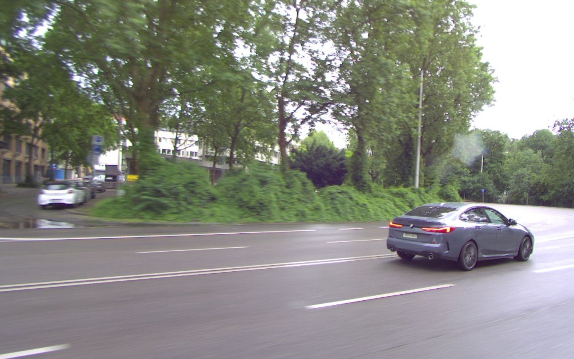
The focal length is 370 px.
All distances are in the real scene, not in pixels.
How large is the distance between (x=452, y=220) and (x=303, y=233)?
6837mm

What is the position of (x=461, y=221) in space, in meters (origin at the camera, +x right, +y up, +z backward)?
(3.82, -0.88, -7.99)

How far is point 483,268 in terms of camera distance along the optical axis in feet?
25.7

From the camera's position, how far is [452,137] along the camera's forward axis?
42.0 m

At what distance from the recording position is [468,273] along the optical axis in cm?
751

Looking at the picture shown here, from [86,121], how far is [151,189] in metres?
41.3

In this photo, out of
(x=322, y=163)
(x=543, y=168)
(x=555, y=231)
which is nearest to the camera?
(x=555, y=231)

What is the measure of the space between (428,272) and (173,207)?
1406cm

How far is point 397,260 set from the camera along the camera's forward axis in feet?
27.5

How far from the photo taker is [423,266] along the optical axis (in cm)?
762

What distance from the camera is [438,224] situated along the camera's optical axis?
7420 millimetres

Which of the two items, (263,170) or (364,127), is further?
(364,127)

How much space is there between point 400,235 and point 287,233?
6.77 m

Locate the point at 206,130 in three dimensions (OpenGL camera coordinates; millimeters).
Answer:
(-11218, 6517, -52126)

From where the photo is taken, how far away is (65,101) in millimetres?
53335

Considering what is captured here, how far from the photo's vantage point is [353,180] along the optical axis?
30.4m

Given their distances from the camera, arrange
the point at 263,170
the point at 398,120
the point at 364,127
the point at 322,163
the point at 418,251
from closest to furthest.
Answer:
the point at 418,251 < the point at 263,170 < the point at 364,127 < the point at 398,120 < the point at 322,163

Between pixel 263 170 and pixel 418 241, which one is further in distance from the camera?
pixel 263 170

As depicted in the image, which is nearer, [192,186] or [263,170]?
[192,186]

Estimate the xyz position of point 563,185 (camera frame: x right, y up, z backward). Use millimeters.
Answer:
(51664, -1028, -68048)

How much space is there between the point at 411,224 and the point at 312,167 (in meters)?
37.5

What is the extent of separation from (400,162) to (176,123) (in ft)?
96.3

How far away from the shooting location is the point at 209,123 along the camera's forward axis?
55.7 m
